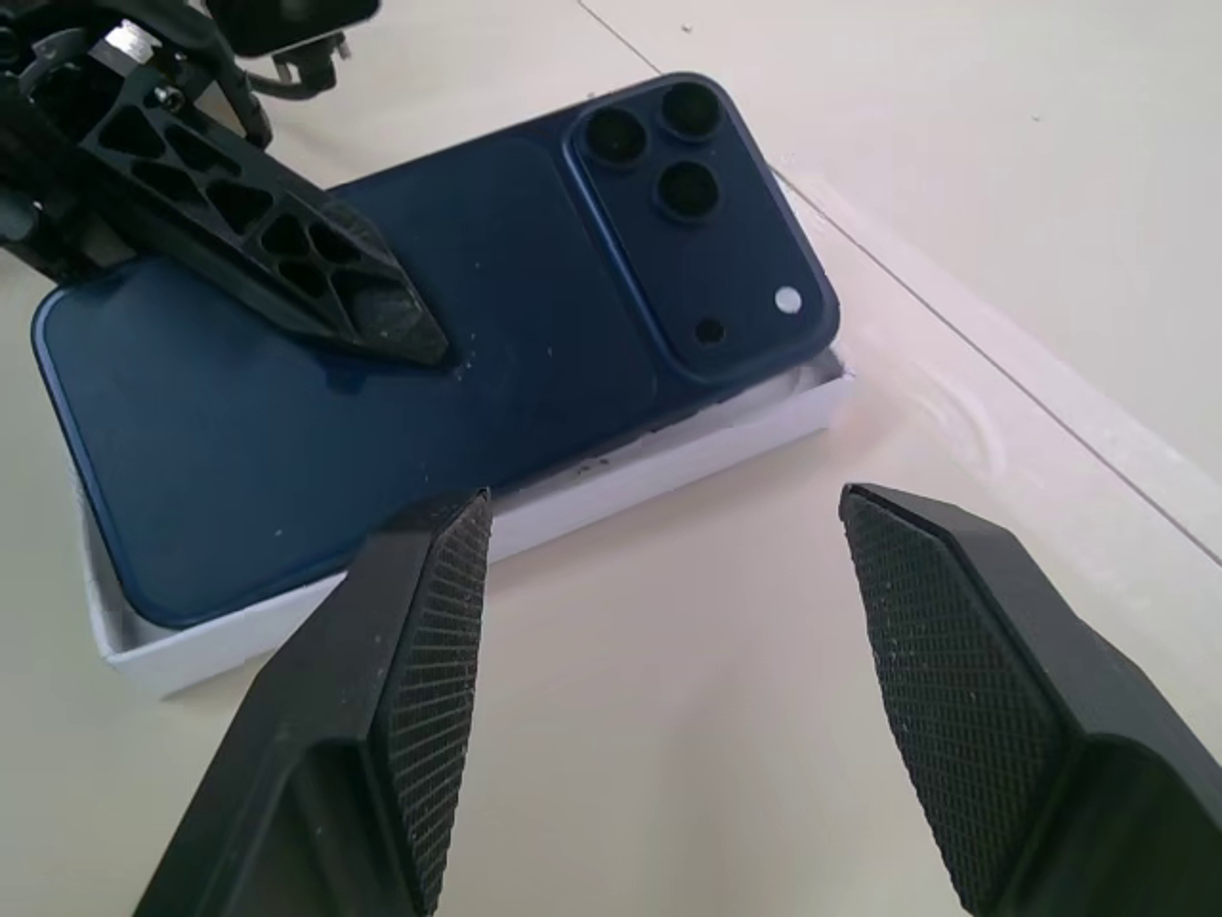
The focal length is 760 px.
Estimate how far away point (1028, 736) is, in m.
0.061
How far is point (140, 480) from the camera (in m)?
0.137
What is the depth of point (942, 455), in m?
0.207
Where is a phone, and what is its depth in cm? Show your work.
Position in the image: (613, 262)
Edges: (80, 475), (788, 209)
Apparent span = √((788 − 80)² + (475 − 209)²) = 756 px
Actual span ≈ 15.7 cm
Distance = focal length × actual span / apparent span = 760 × 15.7 / 756 = 15.8 cm
